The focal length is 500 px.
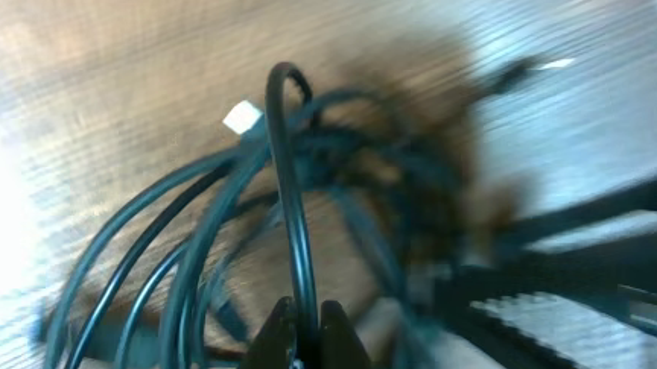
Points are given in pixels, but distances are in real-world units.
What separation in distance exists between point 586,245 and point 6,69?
177mm

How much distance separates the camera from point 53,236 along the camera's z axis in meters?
0.159

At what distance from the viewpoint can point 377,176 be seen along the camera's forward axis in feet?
0.622

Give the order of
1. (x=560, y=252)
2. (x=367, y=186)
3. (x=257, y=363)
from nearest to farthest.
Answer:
1. (x=257, y=363)
2. (x=560, y=252)
3. (x=367, y=186)

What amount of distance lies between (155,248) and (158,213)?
1.2cm

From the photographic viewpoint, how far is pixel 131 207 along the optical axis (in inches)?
6.42

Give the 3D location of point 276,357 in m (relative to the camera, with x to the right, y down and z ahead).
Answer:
(-0.007, 0.024, 0.071)

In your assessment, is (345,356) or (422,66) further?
(422,66)

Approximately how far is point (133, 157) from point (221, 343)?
0.072 meters

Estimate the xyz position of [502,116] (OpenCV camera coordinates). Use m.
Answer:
(0.072, -0.029, 0.206)

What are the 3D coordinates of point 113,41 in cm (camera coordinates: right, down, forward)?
(-7.2, -4.8, 15.9)

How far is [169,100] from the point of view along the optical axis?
166mm

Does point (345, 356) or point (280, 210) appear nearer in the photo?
point (345, 356)

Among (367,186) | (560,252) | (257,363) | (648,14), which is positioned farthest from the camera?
(648,14)

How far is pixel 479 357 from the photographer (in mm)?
212

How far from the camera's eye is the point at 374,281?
19.3cm

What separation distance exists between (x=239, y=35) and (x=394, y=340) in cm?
13.0

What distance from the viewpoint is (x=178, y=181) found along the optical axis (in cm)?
16.5

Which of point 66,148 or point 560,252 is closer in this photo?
point 560,252

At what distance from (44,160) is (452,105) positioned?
5.90 inches

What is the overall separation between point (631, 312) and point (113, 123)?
0.515 ft

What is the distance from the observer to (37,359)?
0.161 m

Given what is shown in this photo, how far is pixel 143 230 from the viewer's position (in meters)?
0.167
